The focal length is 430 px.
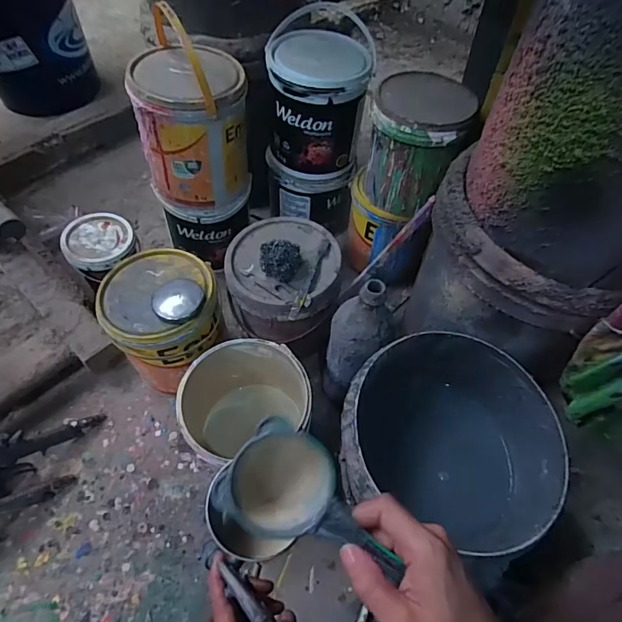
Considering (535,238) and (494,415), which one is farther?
(494,415)

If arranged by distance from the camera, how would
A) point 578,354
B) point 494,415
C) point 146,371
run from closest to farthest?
point 578,354
point 494,415
point 146,371

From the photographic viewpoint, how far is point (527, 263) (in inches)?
18.92

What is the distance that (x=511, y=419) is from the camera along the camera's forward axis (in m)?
0.591

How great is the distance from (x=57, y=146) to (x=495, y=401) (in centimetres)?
118.1

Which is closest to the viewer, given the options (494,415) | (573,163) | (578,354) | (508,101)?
(573,163)

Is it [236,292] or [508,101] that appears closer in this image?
[508,101]

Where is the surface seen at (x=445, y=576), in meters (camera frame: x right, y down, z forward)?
(0.083, 0.165, 0.262)

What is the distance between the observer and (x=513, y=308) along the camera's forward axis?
1.676 ft

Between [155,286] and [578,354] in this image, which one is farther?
[155,286]

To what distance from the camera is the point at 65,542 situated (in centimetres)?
65.9

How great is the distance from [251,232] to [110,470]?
0.465 metres

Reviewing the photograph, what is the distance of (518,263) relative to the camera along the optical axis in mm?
483

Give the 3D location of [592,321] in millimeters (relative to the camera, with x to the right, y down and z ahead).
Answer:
(319, 12, 479)

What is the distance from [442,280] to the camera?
616 mm

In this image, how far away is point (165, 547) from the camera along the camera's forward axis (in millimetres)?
658

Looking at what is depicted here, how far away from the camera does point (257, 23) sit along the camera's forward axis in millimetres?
738

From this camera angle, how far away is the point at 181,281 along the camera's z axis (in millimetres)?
665

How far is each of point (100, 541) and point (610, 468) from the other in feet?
2.862

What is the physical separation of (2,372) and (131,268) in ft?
1.147

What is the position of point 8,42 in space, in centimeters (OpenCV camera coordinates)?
(-72.0, -63.9, 103.8)

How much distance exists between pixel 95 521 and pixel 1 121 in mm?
1137

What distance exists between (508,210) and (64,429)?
0.741m
